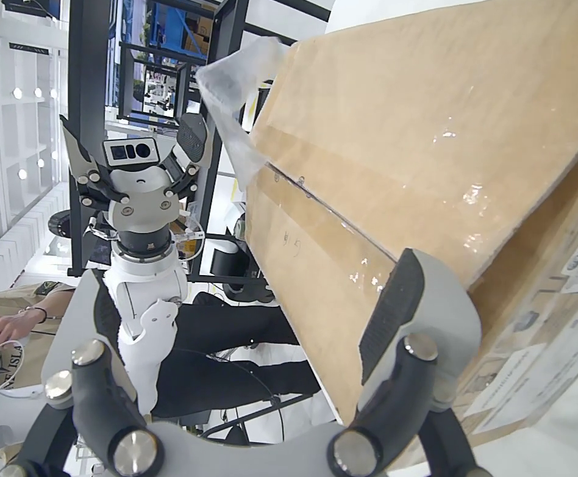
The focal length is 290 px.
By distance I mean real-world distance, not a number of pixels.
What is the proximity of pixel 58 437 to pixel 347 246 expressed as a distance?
17.1 cm

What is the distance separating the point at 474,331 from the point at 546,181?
0.196 ft

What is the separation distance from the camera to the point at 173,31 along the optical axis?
2.998 meters

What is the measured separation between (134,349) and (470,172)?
41.0 cm

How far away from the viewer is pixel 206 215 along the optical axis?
81.3 cm

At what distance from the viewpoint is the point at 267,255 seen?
0.319 metres

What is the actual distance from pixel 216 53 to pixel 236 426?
1.259 metres

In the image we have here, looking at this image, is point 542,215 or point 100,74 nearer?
point 542,215

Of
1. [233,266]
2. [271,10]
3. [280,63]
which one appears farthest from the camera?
[271,10]

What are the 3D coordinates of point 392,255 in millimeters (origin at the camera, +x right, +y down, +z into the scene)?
(51, 10, 155)

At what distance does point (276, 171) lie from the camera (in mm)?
306

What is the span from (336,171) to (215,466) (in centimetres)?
18.5

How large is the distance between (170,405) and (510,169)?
93.3 cm

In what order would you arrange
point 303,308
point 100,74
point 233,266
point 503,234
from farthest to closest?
point 233,266, point 100,74, point 303,308, point 503,234

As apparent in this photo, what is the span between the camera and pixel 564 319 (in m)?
0.149

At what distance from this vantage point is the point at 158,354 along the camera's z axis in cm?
39.0

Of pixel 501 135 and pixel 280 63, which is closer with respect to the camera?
pixel 501 135

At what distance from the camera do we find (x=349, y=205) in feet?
0.634

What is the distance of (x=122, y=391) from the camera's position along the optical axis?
0.223 feet

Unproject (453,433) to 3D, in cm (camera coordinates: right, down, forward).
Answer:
(4.0, 4.8, 7.5)

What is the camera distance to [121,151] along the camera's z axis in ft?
1.074

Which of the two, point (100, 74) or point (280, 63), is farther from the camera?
point (100, 74)

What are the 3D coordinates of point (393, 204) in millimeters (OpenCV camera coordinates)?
(53, -17, 160)
